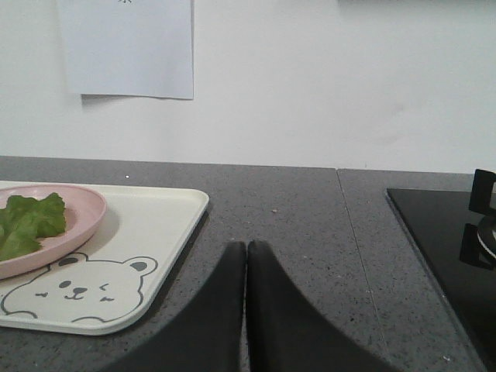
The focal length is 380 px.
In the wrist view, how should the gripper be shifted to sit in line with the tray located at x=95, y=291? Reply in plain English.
12.6 cm to the left and 13.7 cm down, roughly.

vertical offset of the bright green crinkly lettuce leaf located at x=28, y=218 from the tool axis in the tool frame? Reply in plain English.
The up/down move of the end effector in its own frame that lines it up with the bright green crinkly lettuce leaf located at x=28, y=218 is 11.9 cm down.

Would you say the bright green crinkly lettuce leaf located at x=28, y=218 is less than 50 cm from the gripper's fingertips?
yes

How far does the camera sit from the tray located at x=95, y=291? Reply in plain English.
32.5 cm, roughly.

